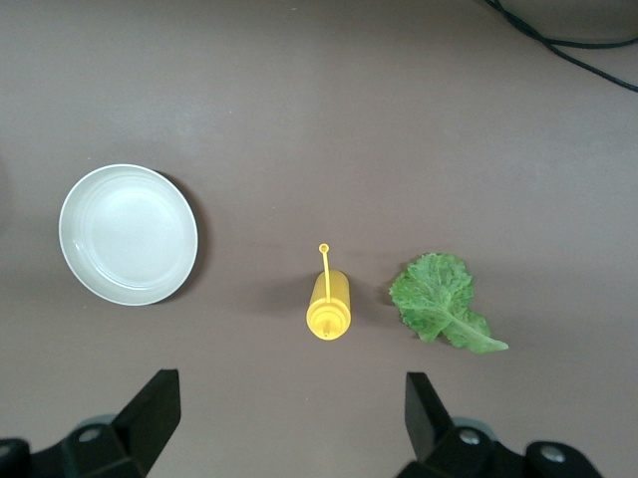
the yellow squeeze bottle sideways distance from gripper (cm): right by 2.1
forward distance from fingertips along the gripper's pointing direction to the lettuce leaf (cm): 35.8
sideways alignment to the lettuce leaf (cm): right by 16.7
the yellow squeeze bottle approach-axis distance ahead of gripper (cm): 23.8
